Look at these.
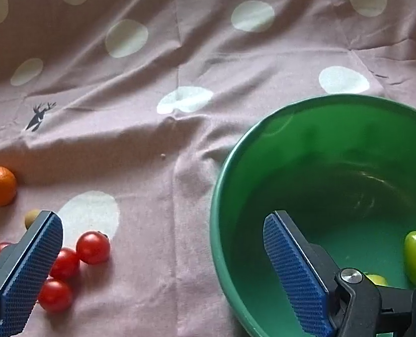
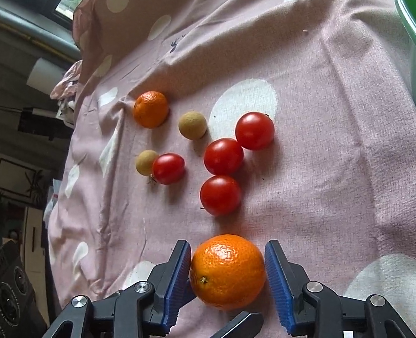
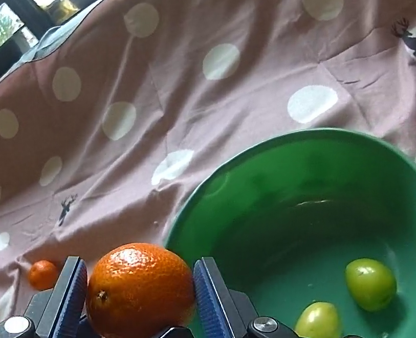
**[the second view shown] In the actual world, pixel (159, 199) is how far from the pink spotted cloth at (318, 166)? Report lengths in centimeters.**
A straight line from pixel (159, 199) to the pink spotted cloth at (318, 166) would be 15 cm long.

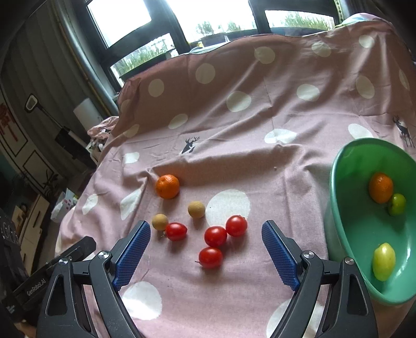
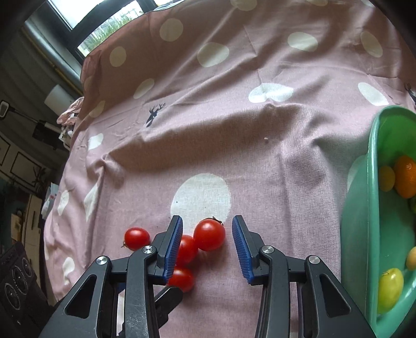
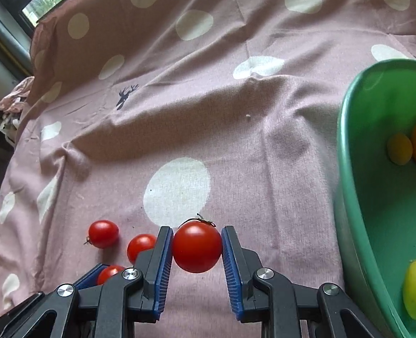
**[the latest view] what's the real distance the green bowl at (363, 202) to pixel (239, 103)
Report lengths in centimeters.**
The real-world distance between the green bowl at (363, 202) and pixel (239, 103) is approximately 14 cm.

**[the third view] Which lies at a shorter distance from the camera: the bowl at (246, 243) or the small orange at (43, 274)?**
Comparing the bowl at (246, 243) with the small orange at (43, 274), the nearer to the camera is the bowl.

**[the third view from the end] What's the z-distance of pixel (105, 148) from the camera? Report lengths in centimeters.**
The scene depth at pixel (105, 148) is 52 cm.

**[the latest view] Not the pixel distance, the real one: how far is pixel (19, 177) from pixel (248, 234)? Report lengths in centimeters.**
Pixel (19, 177) and pixel (248, 234) are 43 cm apart.

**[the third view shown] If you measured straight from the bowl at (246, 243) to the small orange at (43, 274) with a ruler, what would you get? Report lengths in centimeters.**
Going straight from the bowl at (246, 243) to the small orange at (43, 274) covers 27 cm.

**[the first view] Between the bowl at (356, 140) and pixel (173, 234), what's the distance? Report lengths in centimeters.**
The Euclidean distance from the bowl at (356, 140) to pixel (173, 234) measures 17 cm.

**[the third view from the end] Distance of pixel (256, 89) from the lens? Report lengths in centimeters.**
The depth of pixel (256, 89) is 38 cm.

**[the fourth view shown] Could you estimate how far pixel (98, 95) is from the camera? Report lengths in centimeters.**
The camera sees pixel (98, 95) at a depth of 86 cm.

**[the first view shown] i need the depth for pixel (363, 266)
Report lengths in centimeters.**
From the lens, pixel (363, 266) is about 21 cm away.

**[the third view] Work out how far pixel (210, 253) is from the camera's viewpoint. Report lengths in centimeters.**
The estimated depth of pixel (210, 253) from the camera is 28 cm.

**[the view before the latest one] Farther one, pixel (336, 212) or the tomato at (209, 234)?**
Checking pixel (336, 212) against the tomato at (209, 234), the farther from the camera turns out to be the tomato at (209, 234).

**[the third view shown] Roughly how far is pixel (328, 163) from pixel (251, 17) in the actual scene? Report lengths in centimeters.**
Pixel (251, 17) lies at a distance from pixel (328, 163) of about 32 cm.

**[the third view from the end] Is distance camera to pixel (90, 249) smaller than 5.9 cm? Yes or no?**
no

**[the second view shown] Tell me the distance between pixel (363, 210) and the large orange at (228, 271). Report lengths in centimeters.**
In the real scene, pixel (363, 210) and the large orange at (228, 271) are separated by 8 cm, point to point.

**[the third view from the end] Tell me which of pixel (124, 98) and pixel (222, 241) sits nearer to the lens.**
Comparing pixel (124, 98) and pixel (222, 241), the smaller distance from the camera belongs to pixel (222, 241).

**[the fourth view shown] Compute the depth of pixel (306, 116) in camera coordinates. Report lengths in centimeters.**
Relative to the camera, pixel (306, 116) sits at a depth of 30 cm.

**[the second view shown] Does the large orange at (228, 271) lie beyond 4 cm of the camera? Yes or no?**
yes

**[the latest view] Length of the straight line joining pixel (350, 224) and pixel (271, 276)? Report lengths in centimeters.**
The estimated distance from pixel (271, 276) to pixel (350, 224) is 4 cm.

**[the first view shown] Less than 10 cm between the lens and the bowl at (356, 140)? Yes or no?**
no

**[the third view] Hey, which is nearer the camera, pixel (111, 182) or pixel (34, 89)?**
Comparing pixel (111, 182) and pixel (34, 89), the smaller distance from the camera belongs to pixel (111, 182).

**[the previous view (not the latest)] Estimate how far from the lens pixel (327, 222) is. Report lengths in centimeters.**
Pixel (327, 222) sits 9 cm from the camera.

